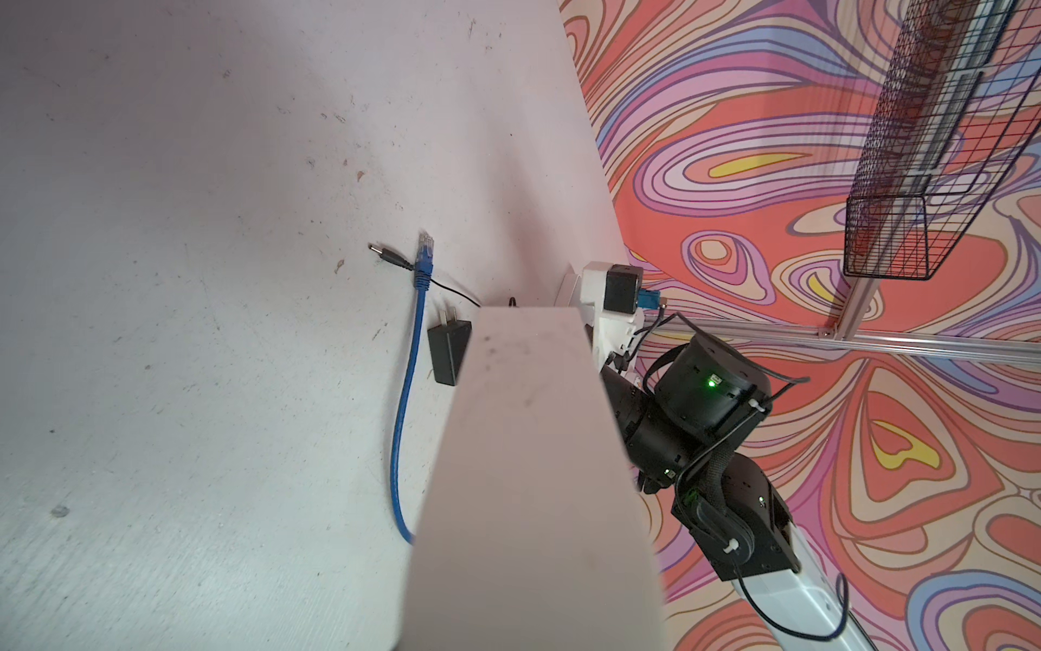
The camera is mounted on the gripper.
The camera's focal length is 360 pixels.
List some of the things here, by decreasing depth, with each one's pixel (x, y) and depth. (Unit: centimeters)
1. black power adapter: [448, 342], 32.3 cm
2. blue ethernet cable: [422, 268], 31.7 cm

